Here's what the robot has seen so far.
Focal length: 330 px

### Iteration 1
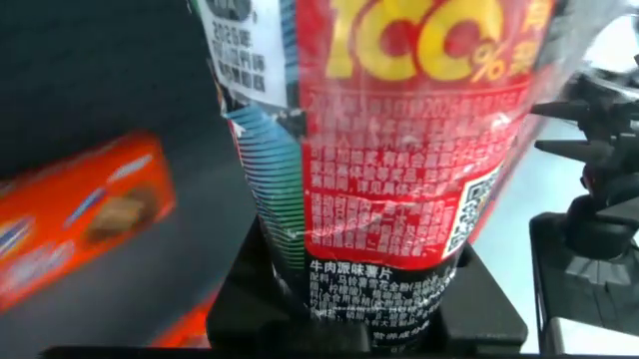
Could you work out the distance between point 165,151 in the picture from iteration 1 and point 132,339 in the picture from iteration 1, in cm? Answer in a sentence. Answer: A string stretched from point 165,151 in the picture from iteration 1 to point 132,339 in the picture from iteration 1 would measure 18.0 centimeters.

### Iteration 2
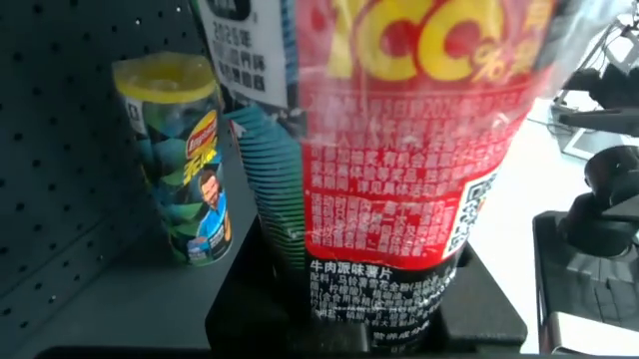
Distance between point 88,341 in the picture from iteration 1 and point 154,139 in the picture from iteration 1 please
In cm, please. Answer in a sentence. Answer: In the real scene, point 88,341 in the picture from iteration 1 and point 154,139 in the picture from iteration 1 are separated by 18.5 centimeters, point to point.
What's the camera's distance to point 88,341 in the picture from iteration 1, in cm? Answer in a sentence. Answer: Point 88,341 in the picture from iteration 1 lies at roughly 27.2 centimeters from the camera.
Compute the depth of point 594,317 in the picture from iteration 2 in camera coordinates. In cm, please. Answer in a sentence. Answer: From where the picture was taken, point 594,317 in the picture from iteration 2 is about 26.0 centimeters away.
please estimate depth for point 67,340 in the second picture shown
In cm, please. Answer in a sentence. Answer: Point 67,340 in the second picture shown appears at a camera distance of 25.8 centimeters.
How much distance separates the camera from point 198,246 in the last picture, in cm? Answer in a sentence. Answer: In camera coordinates, point 198,246 in the last picture has a depth of 30.1 centimeters.
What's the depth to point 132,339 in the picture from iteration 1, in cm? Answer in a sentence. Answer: Relative to the camera, point 132,339 in the picture from iteration 1 sits at a depth of 27.9 centimeters.
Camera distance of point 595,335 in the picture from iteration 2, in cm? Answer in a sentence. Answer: The camera is separated from point 595,335 in the picture from iteration 2 by 24.6 centimeters.
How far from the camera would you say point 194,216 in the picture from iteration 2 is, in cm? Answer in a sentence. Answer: The depth of point 194,216 in the picture from iteration 2 is 27.8 centimeters.
